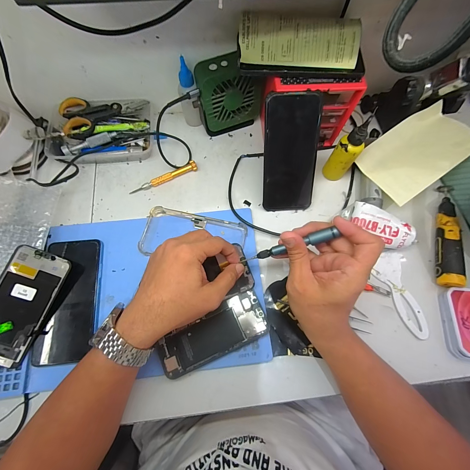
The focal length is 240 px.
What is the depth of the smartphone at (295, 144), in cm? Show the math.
Edges: (293, 92), (291, 210)
Actual size parallel to the image plane ~ 17.4 cm
Size in pixels = sqrt((293 - 291)**2 + (210 - 92)**2) = 118 px
Distance from the camera = focal length * actual size / size in pixels = 240 * 17.4 / 118 = 35.4 cm
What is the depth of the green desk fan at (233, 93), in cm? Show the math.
Edges: (219, 55), (241, 128)
Actual size parallel to the image plane ~ 12.4 cm
Size in pixels = sqrt((241 - 219)**2 + (128 - 55)**2) = 76 px
Distance from the camera = focal length * actual size / size in pixels = 240 * 12.4 / 76 = 39.2 cm
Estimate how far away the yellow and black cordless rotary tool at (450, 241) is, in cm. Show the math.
Edges: (446, 195), (452, 287)
Actual size parallel to the image plane ~ 14.3 cm
Size in pixels = sqrt((452 - 446)**2 + (287 - 195)**2) = 92 px
Distance from the camera = focal length * actual size / size in pixels = 240 * 14.3 / 92 = 37.3 cm
